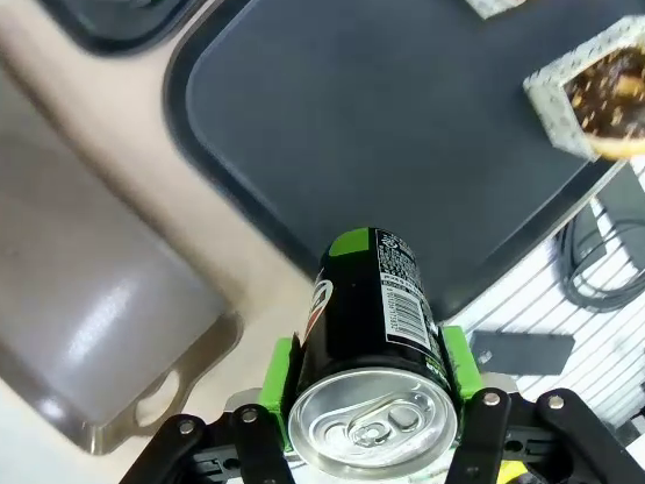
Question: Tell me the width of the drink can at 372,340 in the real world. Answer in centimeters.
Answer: about 4.7 centimeters

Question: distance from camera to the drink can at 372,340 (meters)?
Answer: about 0.119 meters

